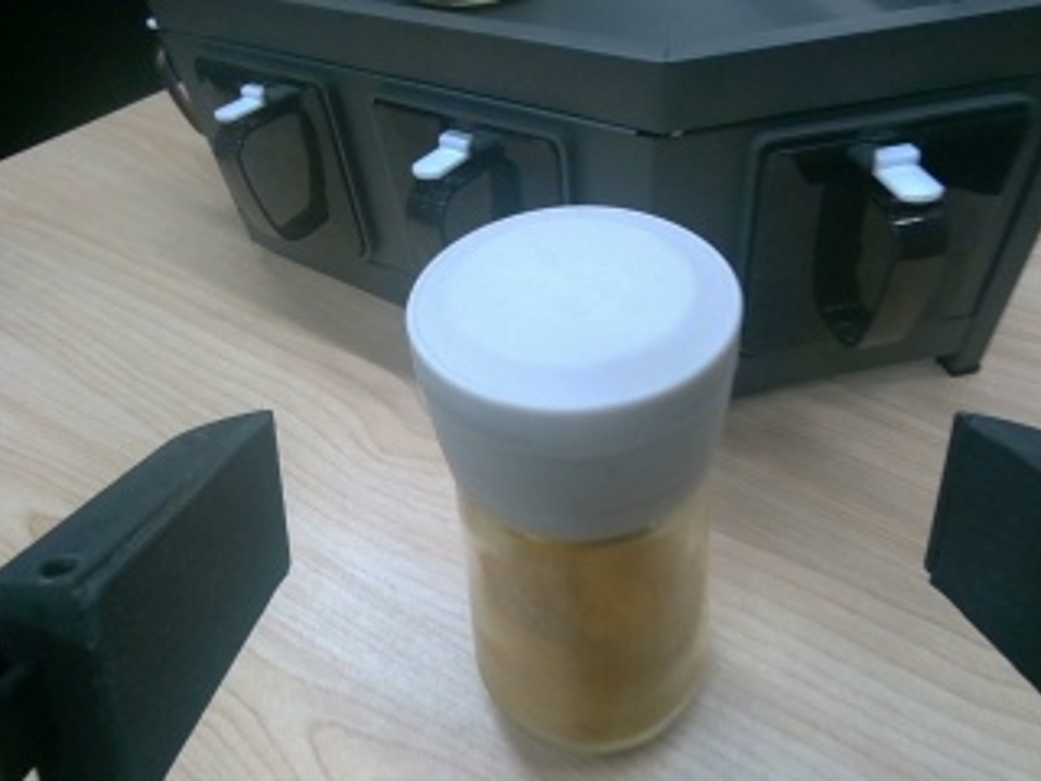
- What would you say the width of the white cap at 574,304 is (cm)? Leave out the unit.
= 5.2
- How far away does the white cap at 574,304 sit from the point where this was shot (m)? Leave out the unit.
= 0.124
